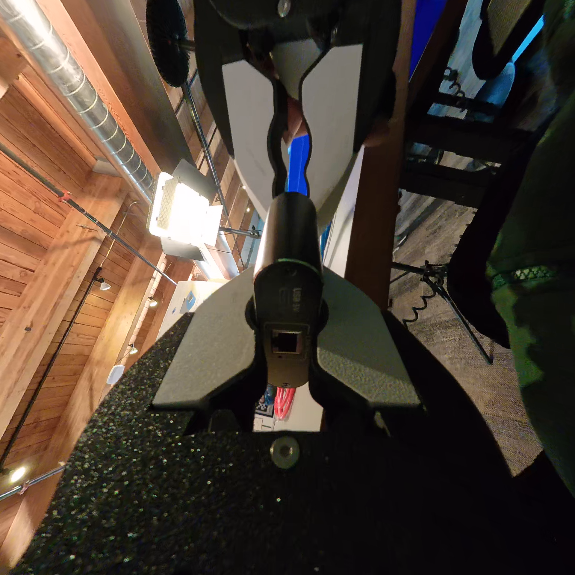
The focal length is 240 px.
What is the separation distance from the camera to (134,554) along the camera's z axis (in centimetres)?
3.8

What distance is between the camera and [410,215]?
2.051 metres

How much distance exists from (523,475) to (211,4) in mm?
527

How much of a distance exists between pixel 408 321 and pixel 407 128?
55.28 inches

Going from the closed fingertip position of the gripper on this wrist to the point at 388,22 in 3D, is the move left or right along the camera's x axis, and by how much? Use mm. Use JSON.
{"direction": "right", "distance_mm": 41}

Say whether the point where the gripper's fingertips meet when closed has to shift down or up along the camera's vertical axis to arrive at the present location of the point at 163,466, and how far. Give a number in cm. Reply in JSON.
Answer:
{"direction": "down", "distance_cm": 4.5}

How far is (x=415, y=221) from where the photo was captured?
193.5 centimetres

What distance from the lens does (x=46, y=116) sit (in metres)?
2.211

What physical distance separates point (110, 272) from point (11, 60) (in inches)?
91.10

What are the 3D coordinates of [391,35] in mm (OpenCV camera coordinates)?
(42, -103, 98)

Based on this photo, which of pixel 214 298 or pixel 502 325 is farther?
pixel 502 325

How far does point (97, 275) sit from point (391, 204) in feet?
12.729

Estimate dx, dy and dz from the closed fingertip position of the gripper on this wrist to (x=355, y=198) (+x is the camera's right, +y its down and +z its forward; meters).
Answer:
(0.053, -0.059, 0.044)

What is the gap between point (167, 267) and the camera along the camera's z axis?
15.721ft

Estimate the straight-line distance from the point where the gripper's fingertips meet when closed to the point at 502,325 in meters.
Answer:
0.416

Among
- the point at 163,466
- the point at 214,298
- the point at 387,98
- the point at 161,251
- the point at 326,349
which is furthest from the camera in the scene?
the point at 161,251

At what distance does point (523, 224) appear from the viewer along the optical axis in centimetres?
13.3

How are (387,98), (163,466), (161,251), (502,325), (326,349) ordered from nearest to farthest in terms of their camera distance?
(163,466) → (326,349) → (387,98) → (502,325) → (161,251)

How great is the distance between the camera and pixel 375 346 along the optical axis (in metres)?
0.079

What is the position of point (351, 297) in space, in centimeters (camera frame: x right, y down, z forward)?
(2.6, 0.4, 10.0)

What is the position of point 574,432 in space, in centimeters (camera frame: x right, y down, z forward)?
(10.8, 5.4, 9.0)

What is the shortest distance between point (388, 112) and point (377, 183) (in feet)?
0.209

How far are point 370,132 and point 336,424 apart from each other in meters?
0.136

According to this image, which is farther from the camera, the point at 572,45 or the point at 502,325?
the point at 502,325

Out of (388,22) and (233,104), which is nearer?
(388,22)

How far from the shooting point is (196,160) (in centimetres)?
458.9

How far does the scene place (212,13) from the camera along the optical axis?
110mm
